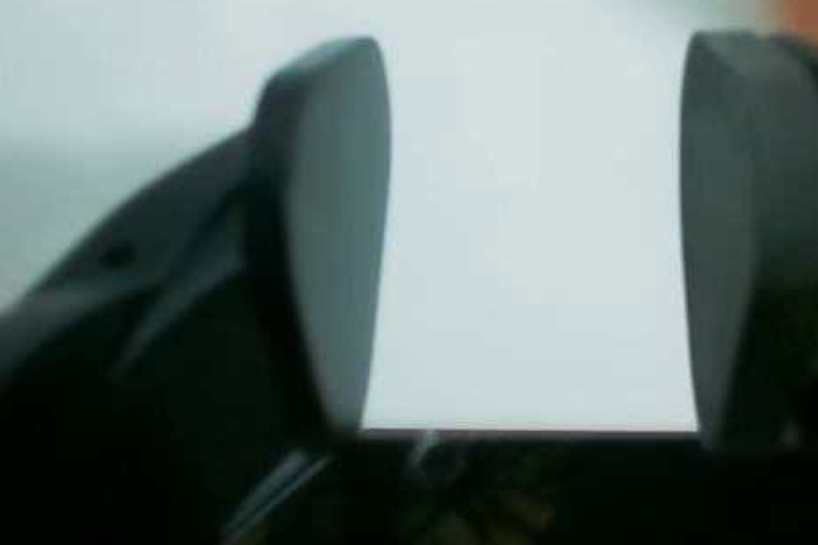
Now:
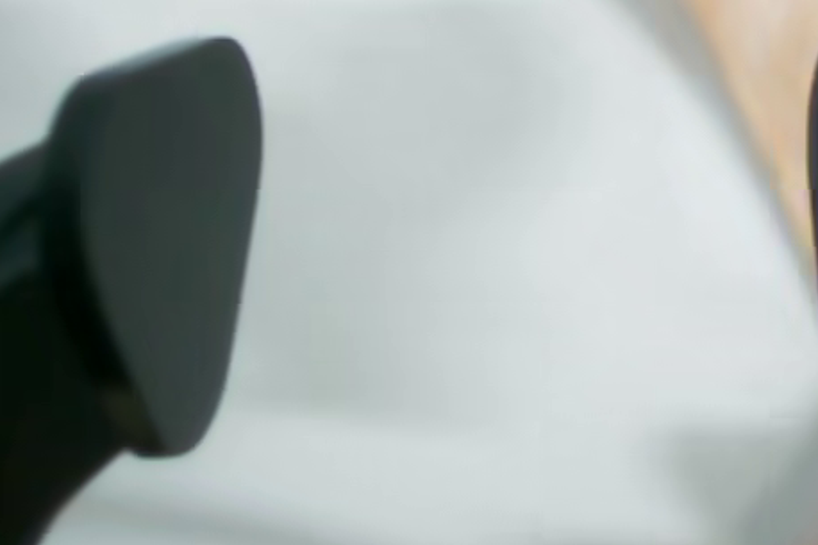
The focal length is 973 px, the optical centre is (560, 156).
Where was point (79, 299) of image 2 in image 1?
on the gripper
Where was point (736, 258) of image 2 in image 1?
out of view
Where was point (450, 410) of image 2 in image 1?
out of view
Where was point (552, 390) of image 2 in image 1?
out of view
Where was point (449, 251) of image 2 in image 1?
out of view
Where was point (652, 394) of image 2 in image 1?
out of view
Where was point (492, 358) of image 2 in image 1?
out of view
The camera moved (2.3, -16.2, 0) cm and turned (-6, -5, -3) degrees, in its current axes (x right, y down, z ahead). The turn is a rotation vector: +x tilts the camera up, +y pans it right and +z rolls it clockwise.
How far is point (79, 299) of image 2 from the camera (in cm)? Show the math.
Same point in image 1: it moves with the camera, so can't triangulate
Depth by eye ≈ 7.8 cm
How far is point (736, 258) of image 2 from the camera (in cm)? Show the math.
Same point in image 1: out of view, so can't triangulate
Depth by eye ≈ 19.4 cm
